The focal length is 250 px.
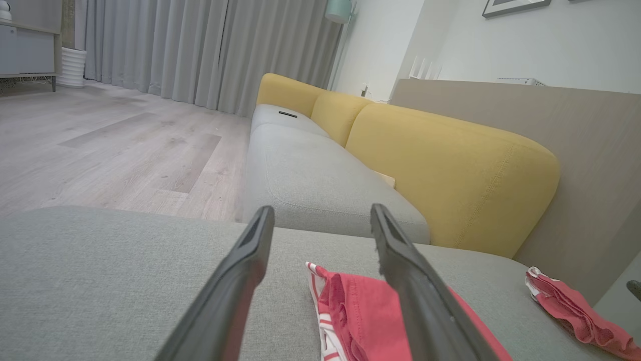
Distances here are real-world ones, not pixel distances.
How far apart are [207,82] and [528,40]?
334.0cm

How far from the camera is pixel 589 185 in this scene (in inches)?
27.27

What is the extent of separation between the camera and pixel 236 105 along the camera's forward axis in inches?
134.96

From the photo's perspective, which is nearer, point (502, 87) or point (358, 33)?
point (502, 87)

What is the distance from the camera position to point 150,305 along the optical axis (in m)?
0.229

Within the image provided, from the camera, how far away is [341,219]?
26.22 inches

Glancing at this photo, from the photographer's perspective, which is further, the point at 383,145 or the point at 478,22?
the point at 478,22

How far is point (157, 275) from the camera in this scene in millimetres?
264

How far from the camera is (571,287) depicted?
68.9cm

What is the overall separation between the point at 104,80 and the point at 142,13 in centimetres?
95.4

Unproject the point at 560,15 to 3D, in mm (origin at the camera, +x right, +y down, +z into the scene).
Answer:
(1111, -815, 1050)

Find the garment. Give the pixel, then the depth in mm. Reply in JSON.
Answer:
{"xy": [360, 316], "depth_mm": 230}

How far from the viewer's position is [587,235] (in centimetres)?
67.8

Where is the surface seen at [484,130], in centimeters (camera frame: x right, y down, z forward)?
(54.1, -20.1, 79.8)

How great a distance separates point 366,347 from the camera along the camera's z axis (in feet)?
0.703

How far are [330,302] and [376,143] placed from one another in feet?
3.817

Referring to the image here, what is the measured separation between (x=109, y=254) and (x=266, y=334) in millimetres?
205

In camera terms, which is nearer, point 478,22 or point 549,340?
point 549,340
